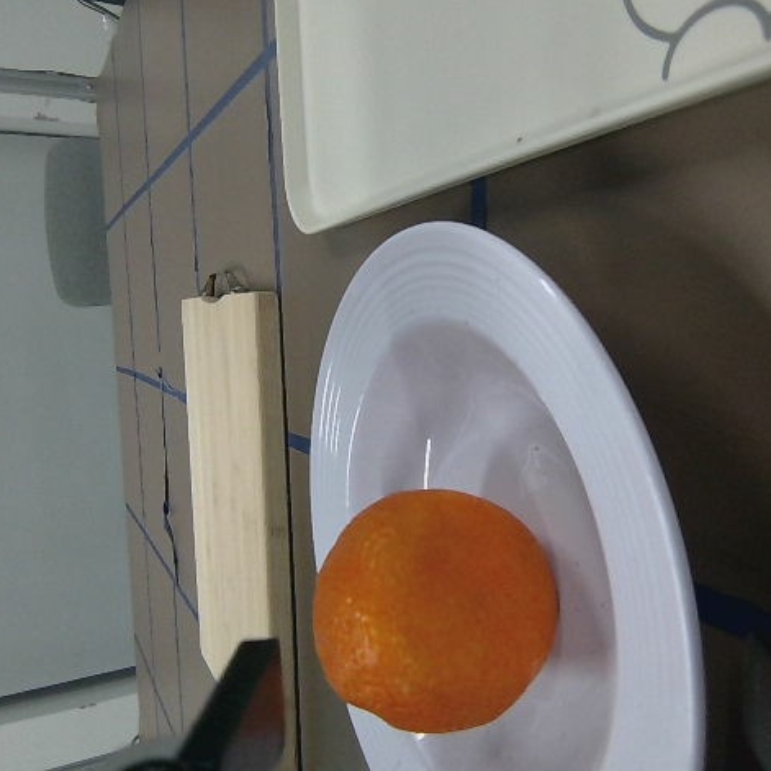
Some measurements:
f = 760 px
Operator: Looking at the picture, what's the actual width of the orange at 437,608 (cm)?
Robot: 7.0 centimeters
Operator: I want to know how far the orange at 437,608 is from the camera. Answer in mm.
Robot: 203 millimeters
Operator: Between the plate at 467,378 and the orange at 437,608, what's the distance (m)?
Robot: 0.082 meters
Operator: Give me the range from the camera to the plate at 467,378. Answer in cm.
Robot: 25.7 centimeters
